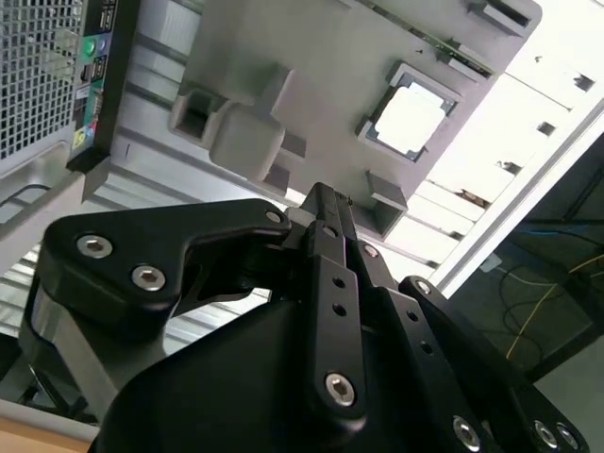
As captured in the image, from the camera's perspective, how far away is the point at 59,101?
0.24 meters

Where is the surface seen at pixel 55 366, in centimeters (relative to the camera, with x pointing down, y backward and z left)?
(3.1, -8.0, 5.3)

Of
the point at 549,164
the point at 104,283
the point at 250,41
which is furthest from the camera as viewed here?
the point at 549,164

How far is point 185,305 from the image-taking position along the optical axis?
0.10 meters

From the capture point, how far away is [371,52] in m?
0.28

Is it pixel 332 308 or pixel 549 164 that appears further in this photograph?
pixel 549 164

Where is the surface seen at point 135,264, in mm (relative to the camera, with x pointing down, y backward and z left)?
(8, -74, 33)

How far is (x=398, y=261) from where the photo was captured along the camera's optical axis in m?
0.39

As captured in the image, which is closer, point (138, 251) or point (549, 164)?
point (138, 251)

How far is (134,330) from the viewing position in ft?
0.23

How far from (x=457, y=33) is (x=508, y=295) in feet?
4.71

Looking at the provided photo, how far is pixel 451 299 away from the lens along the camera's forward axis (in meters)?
1.47

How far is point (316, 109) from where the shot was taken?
301 mm

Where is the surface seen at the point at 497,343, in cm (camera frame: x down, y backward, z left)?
(51.6, -160.2, -85.3)

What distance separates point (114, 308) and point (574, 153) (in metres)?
0.37

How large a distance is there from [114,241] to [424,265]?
355mm

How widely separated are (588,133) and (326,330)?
1.123ft

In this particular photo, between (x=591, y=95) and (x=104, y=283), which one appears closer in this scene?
(x=104, y=283)

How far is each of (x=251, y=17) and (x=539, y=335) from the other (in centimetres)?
178.0

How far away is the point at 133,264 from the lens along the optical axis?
0.07m

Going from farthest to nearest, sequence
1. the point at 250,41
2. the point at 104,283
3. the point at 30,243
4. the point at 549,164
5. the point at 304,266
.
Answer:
the point at 549,164 > the point at 250,41 > the point at 30,243 > the point at 304,266 > the point at 104,283

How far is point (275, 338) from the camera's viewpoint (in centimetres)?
7.9

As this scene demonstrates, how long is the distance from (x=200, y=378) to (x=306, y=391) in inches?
0.71
